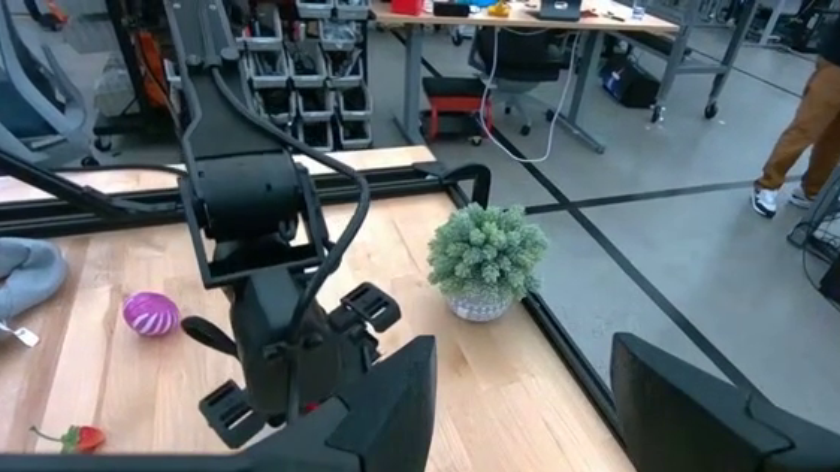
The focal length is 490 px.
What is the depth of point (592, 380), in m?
0.56
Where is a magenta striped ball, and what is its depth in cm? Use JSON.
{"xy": [150, 311], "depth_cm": 53.3}
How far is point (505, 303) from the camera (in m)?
0.61
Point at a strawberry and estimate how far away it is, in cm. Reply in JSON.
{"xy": [82, 438], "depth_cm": 43.7}
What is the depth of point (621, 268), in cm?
218.7
